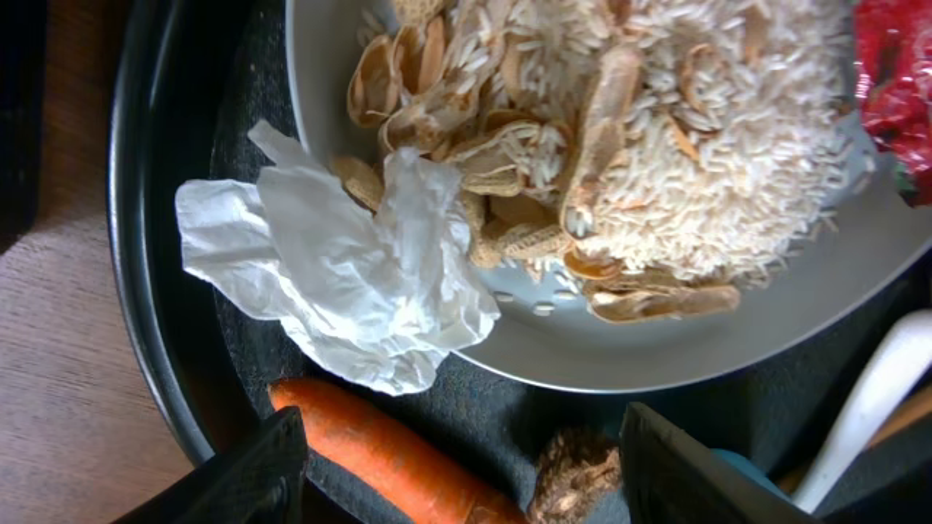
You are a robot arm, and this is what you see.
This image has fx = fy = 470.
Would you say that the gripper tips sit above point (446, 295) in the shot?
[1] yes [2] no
2
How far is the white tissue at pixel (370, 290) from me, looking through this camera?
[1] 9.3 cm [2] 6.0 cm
1
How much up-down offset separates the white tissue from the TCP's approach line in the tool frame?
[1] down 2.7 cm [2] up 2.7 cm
2
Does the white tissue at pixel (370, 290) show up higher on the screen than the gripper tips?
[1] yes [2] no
1
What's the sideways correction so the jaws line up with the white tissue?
left 1.8 cm
